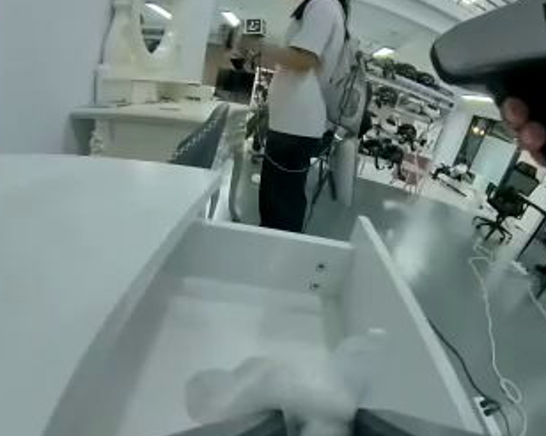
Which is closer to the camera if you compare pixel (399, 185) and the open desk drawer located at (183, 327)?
the open desk drawer located at (183, 327)

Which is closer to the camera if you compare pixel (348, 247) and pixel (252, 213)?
pixel (348, 247)

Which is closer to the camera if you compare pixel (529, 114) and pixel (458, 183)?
pixel (529, 114)

